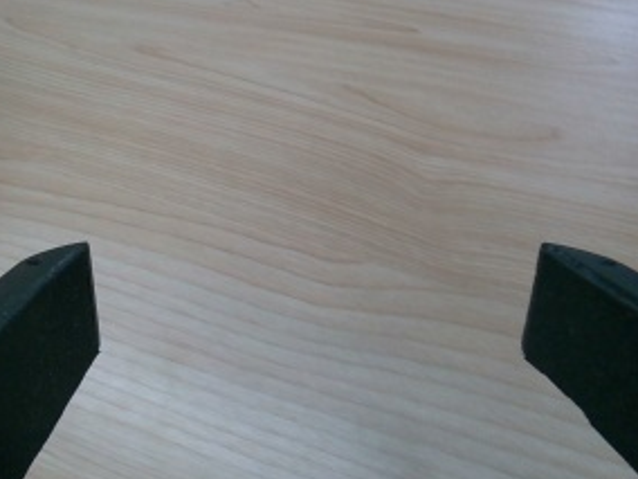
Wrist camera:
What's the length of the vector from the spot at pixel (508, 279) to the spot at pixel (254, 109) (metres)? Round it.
0.13 metres

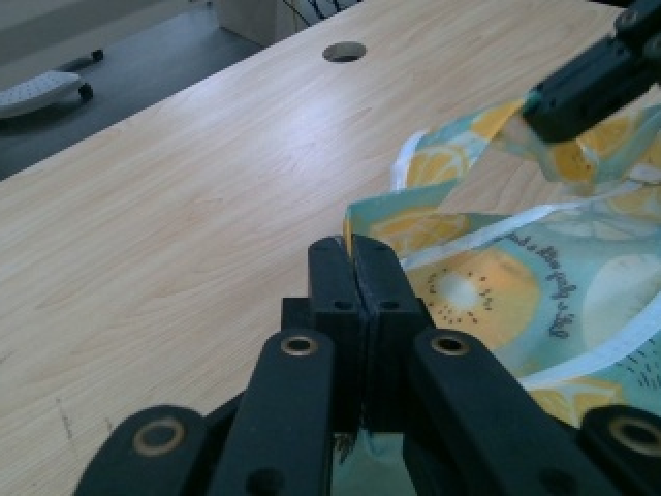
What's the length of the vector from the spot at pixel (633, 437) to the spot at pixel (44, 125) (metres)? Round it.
1.90 metres

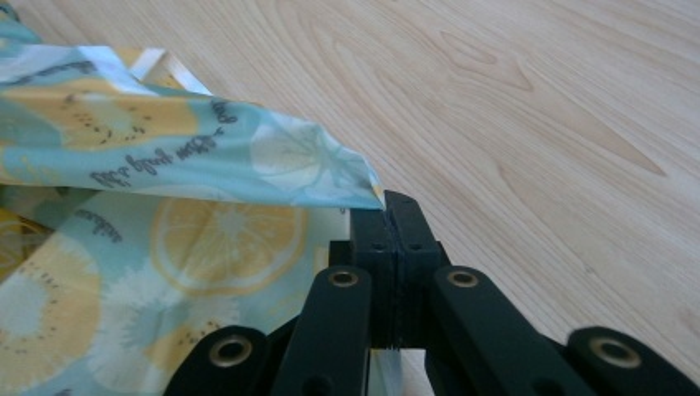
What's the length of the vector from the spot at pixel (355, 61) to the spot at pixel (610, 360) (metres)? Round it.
0.18 metres

